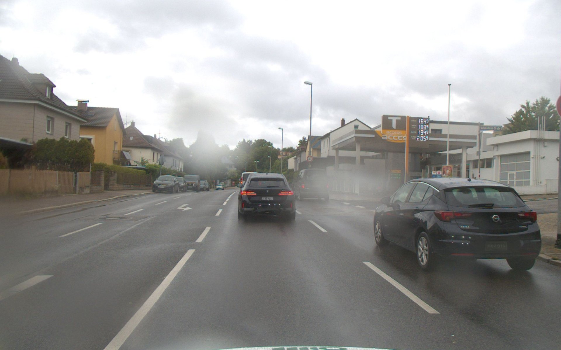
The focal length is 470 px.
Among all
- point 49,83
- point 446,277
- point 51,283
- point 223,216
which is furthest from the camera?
point 49,83

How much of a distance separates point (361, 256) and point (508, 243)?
9.08 ft

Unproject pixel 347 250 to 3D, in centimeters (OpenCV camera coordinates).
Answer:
(123, 148, 933)

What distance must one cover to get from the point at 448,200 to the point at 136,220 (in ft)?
35.3

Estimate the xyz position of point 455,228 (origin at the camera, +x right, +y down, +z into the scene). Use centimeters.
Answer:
(248, 78, 686)

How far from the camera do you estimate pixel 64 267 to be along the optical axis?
766 centimetres

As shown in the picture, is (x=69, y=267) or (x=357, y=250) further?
(x=357, y=250)

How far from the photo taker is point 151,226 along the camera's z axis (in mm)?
13496

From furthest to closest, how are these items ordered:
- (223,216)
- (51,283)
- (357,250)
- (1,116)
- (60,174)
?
1. (1,116)
2. (60,174)
3. (223,216)
4. (357,250)
5. (51,283)

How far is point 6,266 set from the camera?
7.70 metres

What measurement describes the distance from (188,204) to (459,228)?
59.4ft

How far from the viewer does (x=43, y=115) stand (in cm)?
3640

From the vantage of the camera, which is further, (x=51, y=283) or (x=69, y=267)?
(x=69, y=267)

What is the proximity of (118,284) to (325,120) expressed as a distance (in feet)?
131

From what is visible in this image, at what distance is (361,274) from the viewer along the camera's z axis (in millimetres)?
7246

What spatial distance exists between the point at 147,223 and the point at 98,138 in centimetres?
4479

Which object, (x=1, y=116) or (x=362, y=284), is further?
(x=1, y=116)

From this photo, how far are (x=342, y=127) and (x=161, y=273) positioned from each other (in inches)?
2903

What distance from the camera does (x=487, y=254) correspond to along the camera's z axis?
6.20 meters

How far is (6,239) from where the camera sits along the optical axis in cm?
1073

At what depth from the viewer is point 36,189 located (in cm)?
2234

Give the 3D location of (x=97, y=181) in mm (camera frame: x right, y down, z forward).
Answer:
(-12668, 625, 31780)

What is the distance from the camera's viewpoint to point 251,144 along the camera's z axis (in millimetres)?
14241
